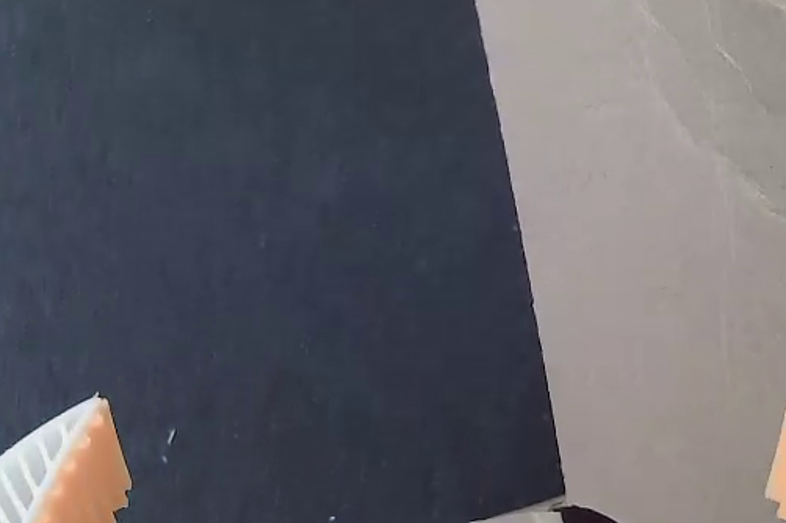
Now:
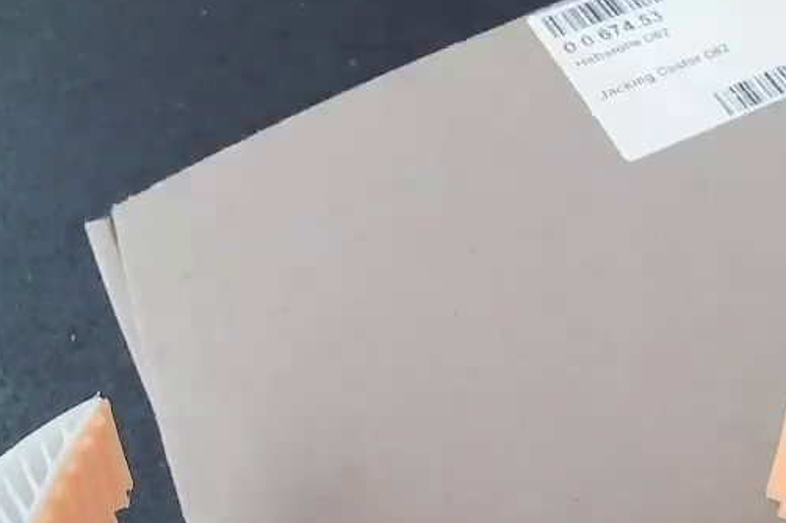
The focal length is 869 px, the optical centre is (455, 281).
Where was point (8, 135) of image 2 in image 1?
[282, 288]
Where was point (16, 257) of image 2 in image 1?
[274, 425]
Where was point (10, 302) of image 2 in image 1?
[258, 469]
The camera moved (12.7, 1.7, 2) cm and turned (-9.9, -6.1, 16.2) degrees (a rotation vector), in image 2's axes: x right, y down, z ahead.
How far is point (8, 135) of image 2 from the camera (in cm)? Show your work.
In image 1: (282, 288)
Lens distortion: too large to triangulate
Depth by eye ≈ 26.4 cm
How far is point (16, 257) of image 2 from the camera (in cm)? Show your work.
In image 1: (274, 425)
Lens distortion: too large to triangulate
Depth by eye ≈ 25.5 cm
